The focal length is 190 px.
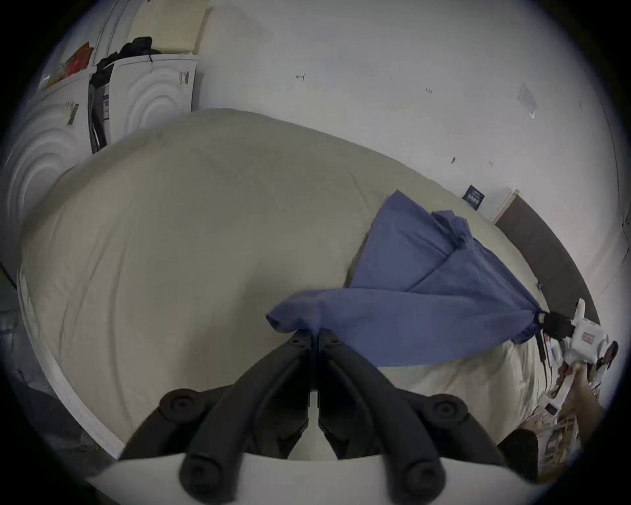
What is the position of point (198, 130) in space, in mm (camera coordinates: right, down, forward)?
(-373, -393, 430)

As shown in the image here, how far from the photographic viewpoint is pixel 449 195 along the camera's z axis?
2.572ft

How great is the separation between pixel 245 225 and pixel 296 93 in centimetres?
95.6

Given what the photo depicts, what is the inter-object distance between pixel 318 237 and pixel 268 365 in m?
0.183

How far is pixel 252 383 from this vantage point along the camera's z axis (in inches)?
2.23

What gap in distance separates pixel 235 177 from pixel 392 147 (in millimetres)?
928

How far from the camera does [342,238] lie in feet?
0.815

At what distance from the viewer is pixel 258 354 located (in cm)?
13.4

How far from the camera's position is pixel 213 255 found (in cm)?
17.4

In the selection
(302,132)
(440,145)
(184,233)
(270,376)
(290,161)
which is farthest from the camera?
(440,145)

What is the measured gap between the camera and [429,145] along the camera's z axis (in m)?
0.808

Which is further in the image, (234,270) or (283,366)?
(234,270)

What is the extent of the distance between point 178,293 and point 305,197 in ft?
0.742

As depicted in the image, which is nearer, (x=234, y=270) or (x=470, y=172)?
(x=234, y=270)

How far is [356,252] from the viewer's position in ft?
0.784

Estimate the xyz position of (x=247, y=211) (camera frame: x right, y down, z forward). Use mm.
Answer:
(-90, -55, 231)

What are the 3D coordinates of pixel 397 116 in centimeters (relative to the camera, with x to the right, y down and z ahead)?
(42.9, -71.7, 74.3)

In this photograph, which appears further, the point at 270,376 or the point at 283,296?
the point at 283,296

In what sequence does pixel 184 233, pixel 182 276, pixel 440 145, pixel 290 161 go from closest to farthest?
pixel 182 276 → pixel 184 233 → pixel 290 161 → pixel 440 145

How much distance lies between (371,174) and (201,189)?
438mm

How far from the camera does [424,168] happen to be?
2.966 ft

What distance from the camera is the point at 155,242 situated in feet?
0.515

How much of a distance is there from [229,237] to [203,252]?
0.035 m
